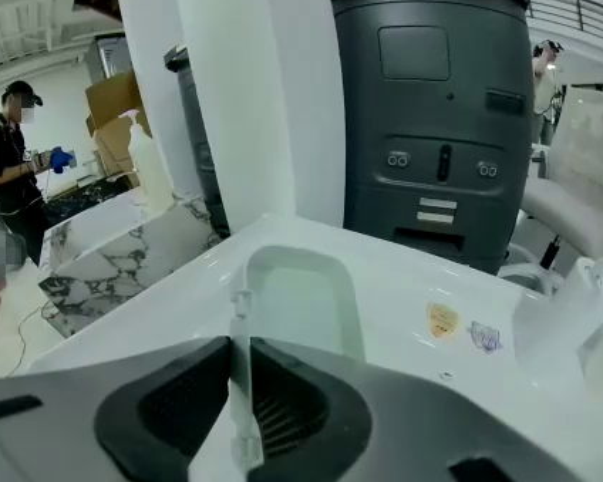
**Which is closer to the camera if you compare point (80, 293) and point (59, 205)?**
point (80, 293)

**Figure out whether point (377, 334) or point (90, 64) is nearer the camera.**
point (377, 334)

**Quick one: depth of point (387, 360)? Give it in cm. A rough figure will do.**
20 cm

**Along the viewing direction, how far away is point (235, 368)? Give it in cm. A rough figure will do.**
10 cm

